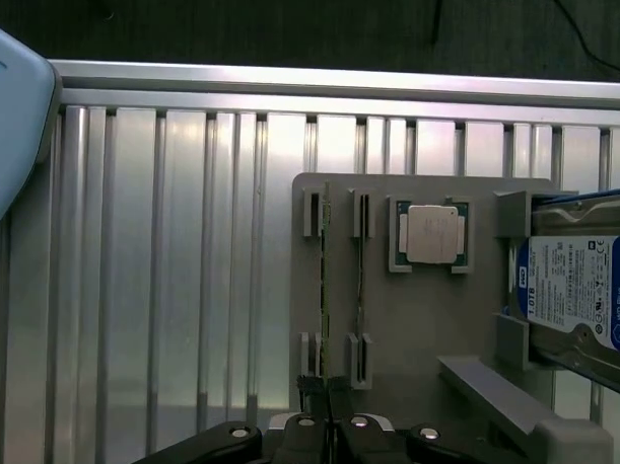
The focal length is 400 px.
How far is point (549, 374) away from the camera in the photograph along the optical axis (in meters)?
0.317

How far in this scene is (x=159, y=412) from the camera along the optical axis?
1.011ft

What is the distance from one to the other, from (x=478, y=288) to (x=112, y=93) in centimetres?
32.6

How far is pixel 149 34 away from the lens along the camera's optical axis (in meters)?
1.145

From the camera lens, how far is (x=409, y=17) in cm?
118.9

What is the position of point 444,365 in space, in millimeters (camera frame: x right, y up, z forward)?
(102, -101, 301)

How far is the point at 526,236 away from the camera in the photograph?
10.92 inches

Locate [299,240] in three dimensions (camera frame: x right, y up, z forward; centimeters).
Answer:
(-0.8, -0.7, 31.0)

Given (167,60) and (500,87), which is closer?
(500,87)

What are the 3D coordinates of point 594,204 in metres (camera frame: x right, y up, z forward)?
(0.158, 0.015, 0.223)

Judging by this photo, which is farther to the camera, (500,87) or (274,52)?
(274,52)

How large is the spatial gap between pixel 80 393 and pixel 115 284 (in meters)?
0.091

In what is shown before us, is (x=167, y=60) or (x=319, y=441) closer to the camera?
(x=319, y=441)

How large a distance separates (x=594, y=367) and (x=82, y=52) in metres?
1.356

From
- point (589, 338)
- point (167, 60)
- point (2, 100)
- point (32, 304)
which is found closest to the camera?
point (589, 338)

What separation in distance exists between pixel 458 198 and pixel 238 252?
6.82 inches

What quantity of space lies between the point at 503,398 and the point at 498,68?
1.213m

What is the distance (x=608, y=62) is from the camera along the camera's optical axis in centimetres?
122.1

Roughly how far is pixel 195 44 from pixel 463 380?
3.856 feet

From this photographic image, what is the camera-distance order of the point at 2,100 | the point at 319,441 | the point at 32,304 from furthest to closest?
the point at 32,304 > the point at 2,100 > the point at 319,441

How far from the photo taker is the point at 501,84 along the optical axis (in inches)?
12.80

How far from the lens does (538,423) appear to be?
0.609 ft

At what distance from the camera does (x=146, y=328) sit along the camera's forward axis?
0.310m
